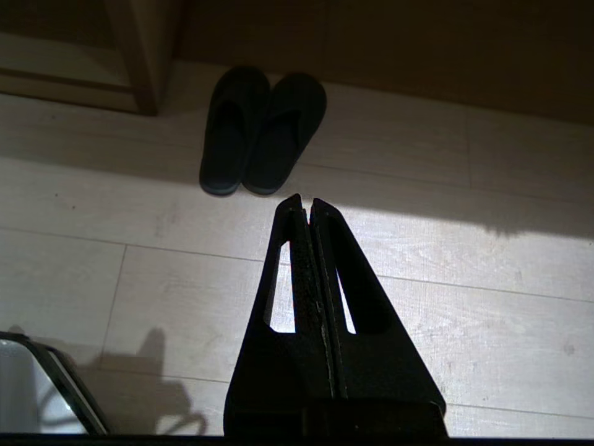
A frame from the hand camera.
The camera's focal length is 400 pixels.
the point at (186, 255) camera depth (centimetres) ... 65.2
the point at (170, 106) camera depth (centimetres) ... 73.2
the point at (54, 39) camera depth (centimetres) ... 65.1
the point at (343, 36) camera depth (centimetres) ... 84.2
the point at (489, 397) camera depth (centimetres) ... 65.9
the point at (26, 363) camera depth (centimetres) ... 35.3
